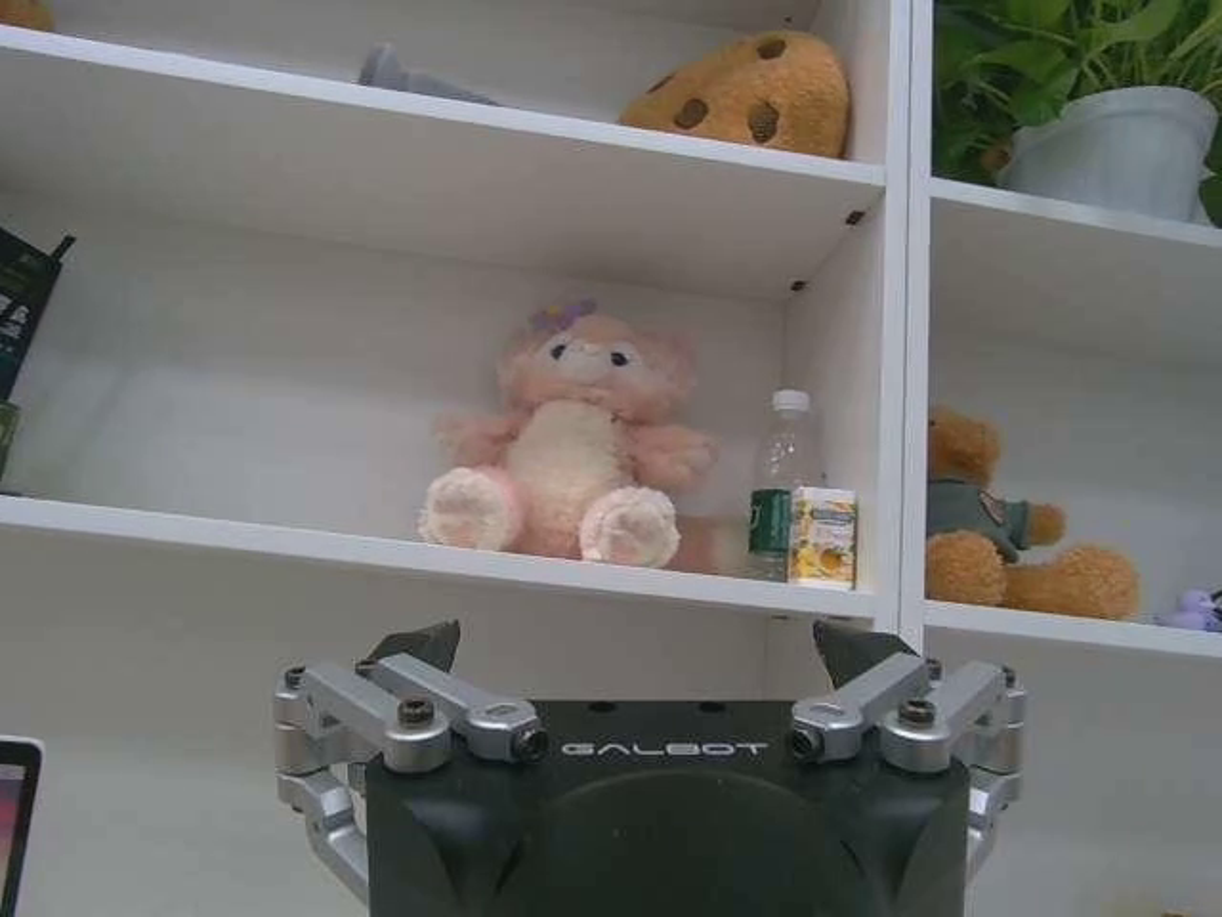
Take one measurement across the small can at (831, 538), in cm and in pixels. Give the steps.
Real span ≈ 4.9 cm
Edges: (792, 537), (856, 539)
Apparent span = √((856 - 792)² + (539 - 537)²) = 64 px
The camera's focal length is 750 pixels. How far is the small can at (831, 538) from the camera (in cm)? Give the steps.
Distance from the camera = focal length · real span / apparent span = 750 · 4.9 / 64 = 57.4 cm
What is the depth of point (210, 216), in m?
0.76
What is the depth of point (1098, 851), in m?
0.76
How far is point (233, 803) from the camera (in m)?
0.68
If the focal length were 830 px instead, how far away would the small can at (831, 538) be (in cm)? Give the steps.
Distance from the camera = focal length · real span / apparent span = 830 · 4.9 / 64 = 63.5 cm
